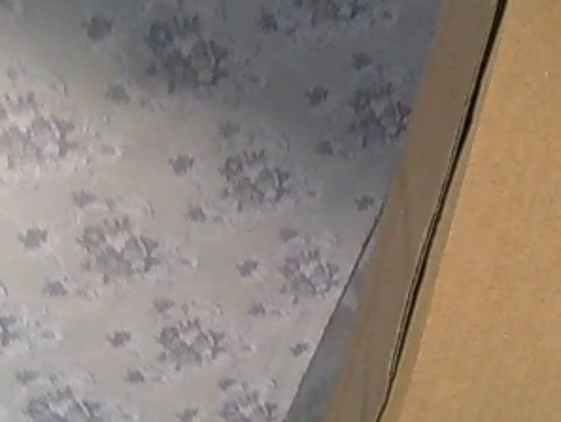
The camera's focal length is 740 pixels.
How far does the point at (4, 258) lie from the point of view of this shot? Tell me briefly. The point at (4, 258) sits about 40.1 centimetres away.
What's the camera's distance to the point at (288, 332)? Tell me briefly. Depth: 50.8 centimetres.
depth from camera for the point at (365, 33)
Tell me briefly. Somewhere near 42.4 centimetres.
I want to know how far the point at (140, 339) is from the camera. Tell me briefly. It's roughly 46.1 centimetres from the lens.
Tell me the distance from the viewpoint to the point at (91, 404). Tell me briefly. Roughly 46.8 centimetres from the viewpoint.
